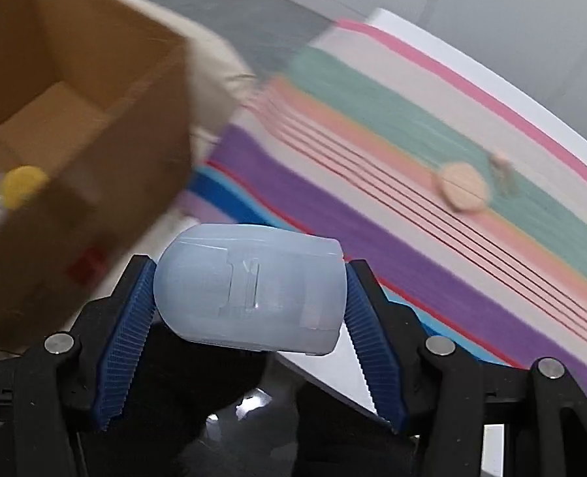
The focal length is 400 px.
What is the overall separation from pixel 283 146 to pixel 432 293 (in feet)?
0.772

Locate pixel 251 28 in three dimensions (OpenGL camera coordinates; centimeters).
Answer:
(-12.4, 66.7, -115.5)

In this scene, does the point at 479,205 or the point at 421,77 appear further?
the point at 421,77

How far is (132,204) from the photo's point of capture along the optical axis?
0.359m

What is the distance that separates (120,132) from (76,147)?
4.2 centimetres

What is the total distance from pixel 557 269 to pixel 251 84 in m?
0.460

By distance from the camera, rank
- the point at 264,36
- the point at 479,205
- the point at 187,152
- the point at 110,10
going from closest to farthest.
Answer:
the point at 110,10 → the point at 187,152 → the point at 479,205 → the point at 264,36

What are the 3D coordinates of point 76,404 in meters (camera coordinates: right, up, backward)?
(-0.040, -0.034, -0.065)

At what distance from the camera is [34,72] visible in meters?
0.427

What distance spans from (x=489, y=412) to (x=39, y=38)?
0.566 meters

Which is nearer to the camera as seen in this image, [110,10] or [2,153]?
[110,10]

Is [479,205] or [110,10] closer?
[110,10]

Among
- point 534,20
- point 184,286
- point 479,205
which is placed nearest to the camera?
point 184,286

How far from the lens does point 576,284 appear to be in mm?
444

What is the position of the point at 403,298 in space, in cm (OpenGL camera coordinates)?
(11.5, -6.5, -40.7)

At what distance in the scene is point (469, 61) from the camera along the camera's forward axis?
57.3cm

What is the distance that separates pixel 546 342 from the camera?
40.9 cm

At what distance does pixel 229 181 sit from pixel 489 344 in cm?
34.0

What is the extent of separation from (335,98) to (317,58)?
7.6cm

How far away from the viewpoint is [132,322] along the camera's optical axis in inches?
3.71

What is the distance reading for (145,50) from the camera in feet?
1.043

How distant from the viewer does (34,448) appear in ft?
0.163

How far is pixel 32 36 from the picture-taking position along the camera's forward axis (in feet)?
1.250
